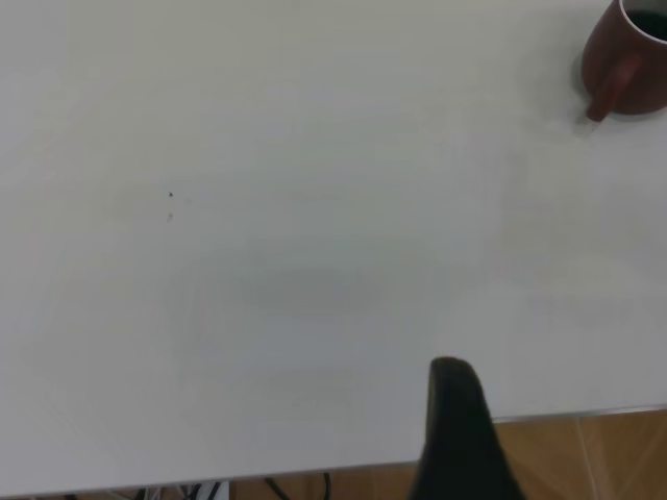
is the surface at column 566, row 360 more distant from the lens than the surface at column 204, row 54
No
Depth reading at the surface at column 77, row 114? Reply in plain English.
That's 579 mm.
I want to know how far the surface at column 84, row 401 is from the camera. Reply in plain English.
That's 471 mm.
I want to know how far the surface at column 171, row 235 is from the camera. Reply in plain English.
The camera is 528 mm from the surface at column 171, row 235.
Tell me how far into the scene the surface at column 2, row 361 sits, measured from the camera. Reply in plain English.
Estimated at 483 mm.
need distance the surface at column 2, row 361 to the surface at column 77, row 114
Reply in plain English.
Approximately 229 mm.
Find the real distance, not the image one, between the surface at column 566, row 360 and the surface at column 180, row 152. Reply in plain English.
Approximately 362 mm.
